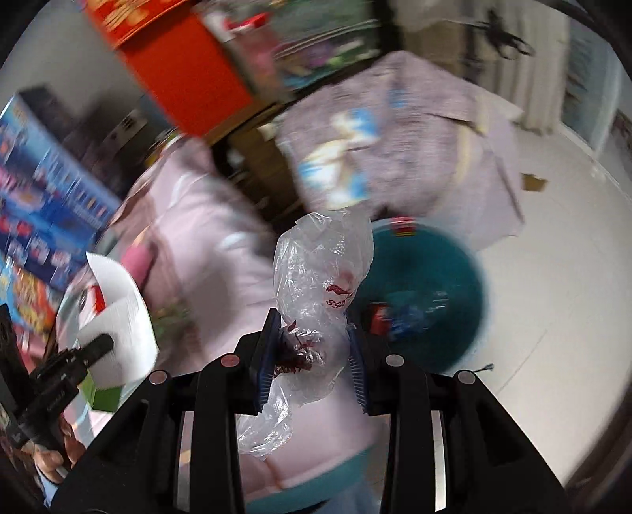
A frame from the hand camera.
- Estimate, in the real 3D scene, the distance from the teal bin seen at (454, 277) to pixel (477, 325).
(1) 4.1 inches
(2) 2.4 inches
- (1) 4.1 inches
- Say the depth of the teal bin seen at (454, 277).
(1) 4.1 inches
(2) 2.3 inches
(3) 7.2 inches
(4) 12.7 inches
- (4) 12.7 inches
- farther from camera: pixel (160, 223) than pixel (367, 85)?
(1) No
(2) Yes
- (2) Yes
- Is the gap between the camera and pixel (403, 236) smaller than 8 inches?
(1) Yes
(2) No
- (2) No
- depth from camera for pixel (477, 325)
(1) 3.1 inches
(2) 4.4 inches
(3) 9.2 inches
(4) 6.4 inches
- (3) 9.2 inches
